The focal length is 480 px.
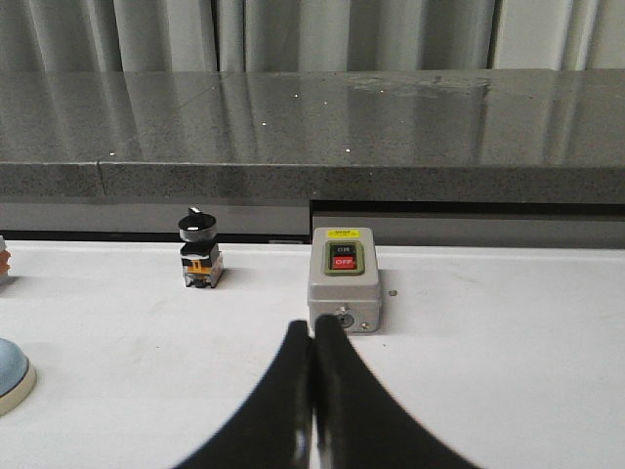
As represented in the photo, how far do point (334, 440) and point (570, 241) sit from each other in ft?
1.715

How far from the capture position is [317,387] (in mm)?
88

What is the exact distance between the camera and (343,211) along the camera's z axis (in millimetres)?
529

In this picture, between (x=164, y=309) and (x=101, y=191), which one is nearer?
(x=164, y=309)

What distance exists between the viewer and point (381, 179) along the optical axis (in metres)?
0.488

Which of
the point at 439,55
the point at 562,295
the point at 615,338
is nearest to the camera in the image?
the point at 615,338

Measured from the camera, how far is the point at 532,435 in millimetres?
306

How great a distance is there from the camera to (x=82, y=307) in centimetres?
44.1

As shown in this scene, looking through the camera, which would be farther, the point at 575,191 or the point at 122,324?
the point at 575,191

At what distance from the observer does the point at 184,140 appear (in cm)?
58.2

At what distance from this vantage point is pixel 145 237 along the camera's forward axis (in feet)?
1.826

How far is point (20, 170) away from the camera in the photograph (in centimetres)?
51.5

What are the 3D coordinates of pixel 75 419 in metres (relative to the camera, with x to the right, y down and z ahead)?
(-0.157, 0.132, 0.325)

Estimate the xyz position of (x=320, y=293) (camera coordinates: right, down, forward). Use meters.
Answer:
(0.009, 0.056, 0.380)

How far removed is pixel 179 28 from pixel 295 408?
107.9 centimetres

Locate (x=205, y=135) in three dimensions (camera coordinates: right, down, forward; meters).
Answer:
(-0.129, -0.109, 0.599)

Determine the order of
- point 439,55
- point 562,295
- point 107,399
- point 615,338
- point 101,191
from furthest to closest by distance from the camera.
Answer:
point 439,55 > point 101,191 > point 562,295 > point 615,338 > point 107,399

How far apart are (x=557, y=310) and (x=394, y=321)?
143mm

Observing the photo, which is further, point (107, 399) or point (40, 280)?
point (40, 280)

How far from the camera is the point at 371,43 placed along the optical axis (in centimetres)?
107.1

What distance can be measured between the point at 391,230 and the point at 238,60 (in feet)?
2.199

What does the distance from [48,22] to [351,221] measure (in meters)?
0.909

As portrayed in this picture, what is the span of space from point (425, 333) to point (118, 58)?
0.971m
